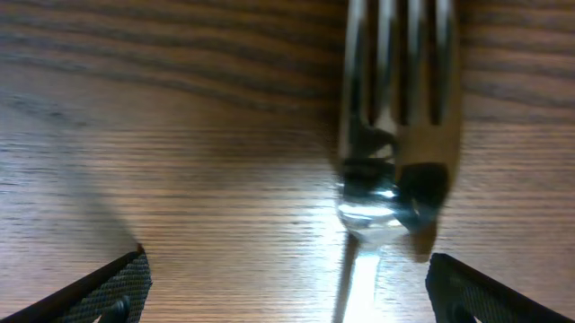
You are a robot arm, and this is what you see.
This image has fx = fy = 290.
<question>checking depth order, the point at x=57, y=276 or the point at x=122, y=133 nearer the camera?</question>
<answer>The point at x=122, y=133.</answer>
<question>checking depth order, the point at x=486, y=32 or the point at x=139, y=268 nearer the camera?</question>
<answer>The point at x=486, y=32.</answer>
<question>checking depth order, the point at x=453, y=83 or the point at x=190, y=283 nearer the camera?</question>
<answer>The point at x=453, y=83.</answer>
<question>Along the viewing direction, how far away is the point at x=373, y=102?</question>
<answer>About 7.2 cm.</answer>
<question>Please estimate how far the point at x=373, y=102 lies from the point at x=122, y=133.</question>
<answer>About 6.5 cm.</answer>
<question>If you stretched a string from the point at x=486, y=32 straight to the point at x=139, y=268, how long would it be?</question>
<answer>About 11.4 cm.</answer>
